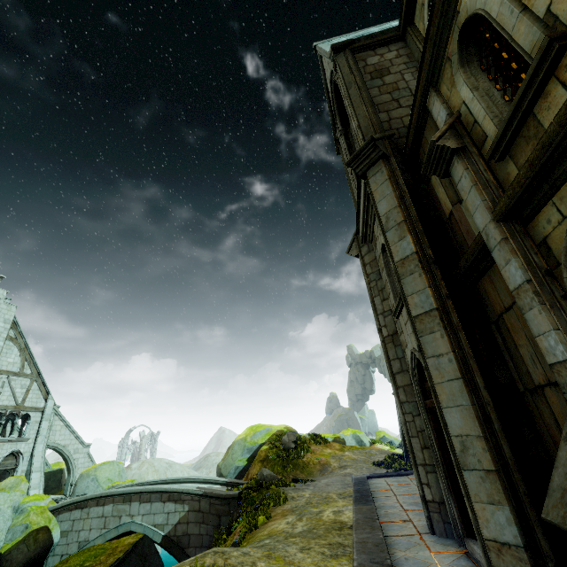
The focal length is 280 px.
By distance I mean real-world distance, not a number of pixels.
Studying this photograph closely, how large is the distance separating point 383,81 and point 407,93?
39.5 inches

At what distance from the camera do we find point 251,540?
9.62m

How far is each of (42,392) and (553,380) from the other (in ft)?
103

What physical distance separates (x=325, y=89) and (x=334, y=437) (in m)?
26.6

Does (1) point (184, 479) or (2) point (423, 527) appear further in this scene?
(1) point (184, 479)

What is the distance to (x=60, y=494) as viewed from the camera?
2462 cm

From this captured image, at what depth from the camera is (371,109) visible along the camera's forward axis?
8.17m

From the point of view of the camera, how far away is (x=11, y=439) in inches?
806

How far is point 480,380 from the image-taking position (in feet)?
14.5

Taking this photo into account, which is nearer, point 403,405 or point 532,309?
point 532,309

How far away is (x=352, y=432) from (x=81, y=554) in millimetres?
26711

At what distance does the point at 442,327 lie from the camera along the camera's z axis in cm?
488

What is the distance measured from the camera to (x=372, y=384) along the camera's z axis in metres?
72.9

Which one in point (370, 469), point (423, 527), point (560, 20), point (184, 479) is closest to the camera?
point (560, 20)

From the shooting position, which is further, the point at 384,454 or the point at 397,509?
the point at 384,454

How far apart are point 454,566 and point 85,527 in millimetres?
18929

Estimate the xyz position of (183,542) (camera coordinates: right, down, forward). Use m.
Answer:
(-4.97, 12.93, 14.14)

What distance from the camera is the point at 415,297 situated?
5.42m

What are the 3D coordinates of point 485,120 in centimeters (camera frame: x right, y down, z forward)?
(300, -243, 421)

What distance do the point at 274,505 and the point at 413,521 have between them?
6.38 metres

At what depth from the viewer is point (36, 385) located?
75.4ft

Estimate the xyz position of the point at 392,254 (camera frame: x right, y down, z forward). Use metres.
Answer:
(2.39, -0.63, 6.24)

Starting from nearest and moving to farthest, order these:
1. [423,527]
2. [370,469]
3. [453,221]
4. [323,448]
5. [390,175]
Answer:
[453,221]
[390,175]
[423,527]
[370,469]
[323,448]
